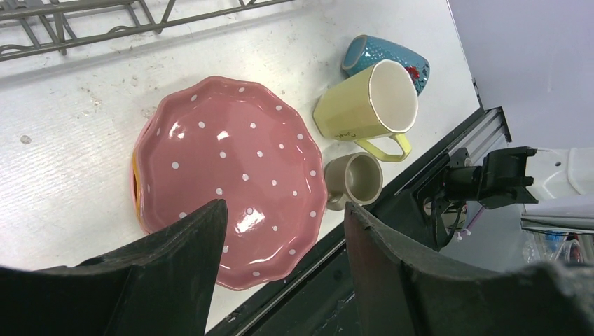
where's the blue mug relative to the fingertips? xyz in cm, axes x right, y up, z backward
[10.3, 17.8, -24.7]
